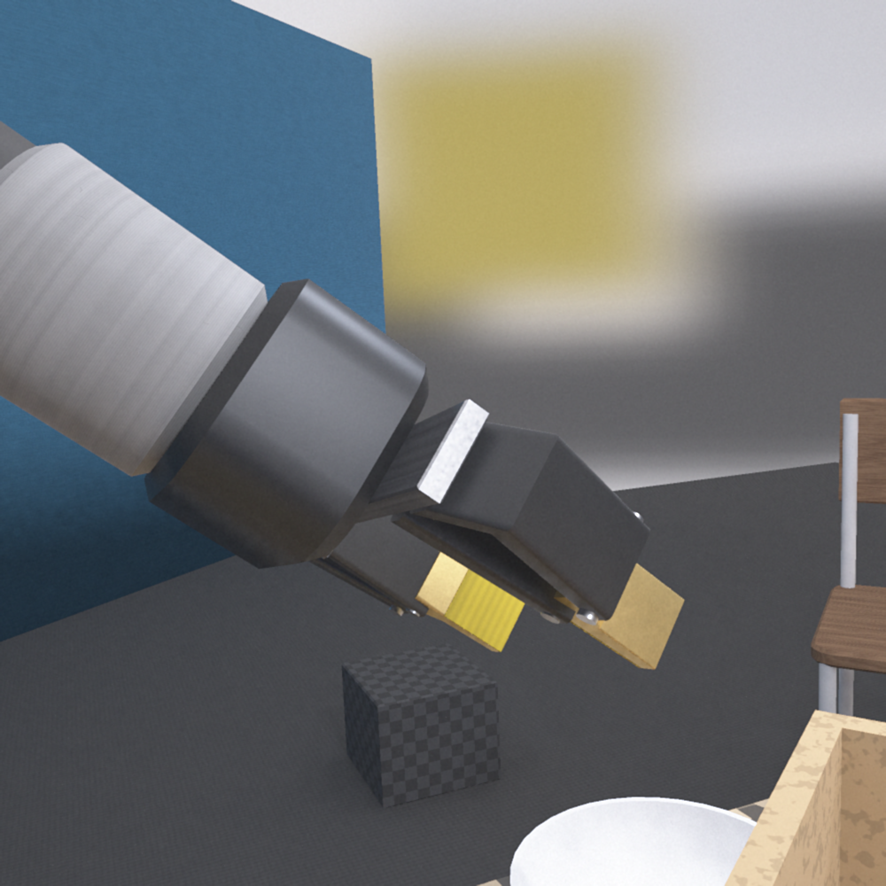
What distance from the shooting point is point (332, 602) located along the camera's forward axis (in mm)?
3464

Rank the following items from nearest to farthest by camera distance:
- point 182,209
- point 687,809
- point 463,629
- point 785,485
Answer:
point 463,629 < point 687,809 < point 182,209 < point 785,485

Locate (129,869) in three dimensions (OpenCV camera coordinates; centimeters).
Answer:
(-61.7, 84.0, 180.7)

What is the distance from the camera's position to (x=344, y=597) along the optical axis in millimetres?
3525

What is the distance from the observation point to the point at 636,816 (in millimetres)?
443

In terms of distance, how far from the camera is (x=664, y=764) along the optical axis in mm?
2131

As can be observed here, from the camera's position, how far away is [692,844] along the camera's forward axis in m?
0.43

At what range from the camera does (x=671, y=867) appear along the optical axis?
0.43m

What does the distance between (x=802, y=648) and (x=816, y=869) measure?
9.264 feet

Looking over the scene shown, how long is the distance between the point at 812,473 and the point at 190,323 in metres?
5.92

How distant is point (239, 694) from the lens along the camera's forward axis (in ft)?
8.67

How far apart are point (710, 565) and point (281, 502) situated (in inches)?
147.73

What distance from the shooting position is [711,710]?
94.68 inches

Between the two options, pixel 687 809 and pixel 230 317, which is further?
pixel 687 809

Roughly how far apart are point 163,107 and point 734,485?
366.2 centimetres

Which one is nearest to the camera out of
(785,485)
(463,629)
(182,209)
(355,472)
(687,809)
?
(355,472)

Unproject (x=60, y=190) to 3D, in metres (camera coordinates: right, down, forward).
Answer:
(-0.080, -0.053, 0.192)

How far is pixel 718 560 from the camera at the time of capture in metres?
3.81

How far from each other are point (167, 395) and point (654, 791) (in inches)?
80.42

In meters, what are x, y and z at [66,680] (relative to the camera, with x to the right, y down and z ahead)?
(-1.151, 0.727, 2.803)
